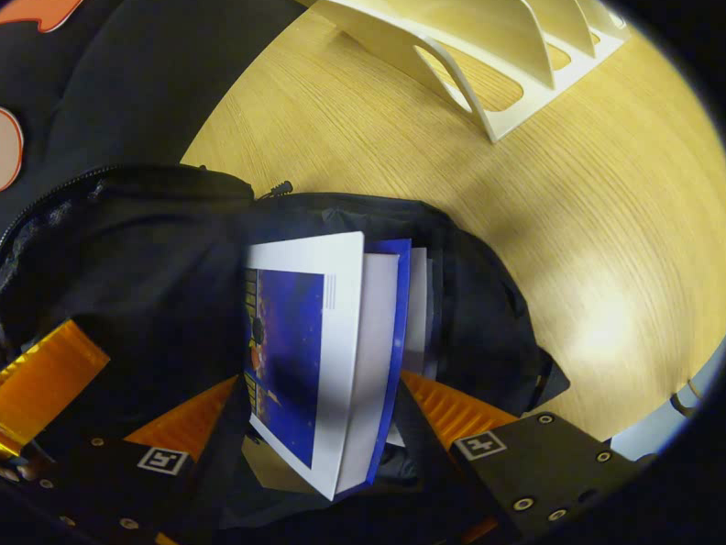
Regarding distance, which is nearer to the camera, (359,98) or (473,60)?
(473,60)

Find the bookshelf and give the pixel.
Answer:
(446, 3)

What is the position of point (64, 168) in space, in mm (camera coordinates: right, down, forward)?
(-575, -234, 312)

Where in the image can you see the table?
(584, 223)

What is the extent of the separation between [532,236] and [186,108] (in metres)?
0.61

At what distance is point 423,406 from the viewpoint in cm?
10.9

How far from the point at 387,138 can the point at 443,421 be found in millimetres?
245

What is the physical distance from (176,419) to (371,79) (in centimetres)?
34.8

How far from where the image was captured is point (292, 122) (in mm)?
317

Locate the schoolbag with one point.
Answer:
(153, 269)

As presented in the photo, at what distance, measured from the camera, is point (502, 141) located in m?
0.18

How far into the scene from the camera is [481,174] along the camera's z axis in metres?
0.19

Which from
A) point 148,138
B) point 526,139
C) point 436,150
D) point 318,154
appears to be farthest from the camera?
point 148,138

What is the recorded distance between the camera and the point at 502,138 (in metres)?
0.18

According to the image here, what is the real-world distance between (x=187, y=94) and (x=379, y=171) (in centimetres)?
45.7

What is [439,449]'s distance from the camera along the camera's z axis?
3.19 inches

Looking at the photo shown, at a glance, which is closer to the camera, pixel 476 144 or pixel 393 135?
pixel 476 144

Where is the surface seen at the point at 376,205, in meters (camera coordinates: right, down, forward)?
(0.012, -0.061, 0.233)

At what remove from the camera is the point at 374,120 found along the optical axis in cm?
24.7

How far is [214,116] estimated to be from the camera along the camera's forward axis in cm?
45.9
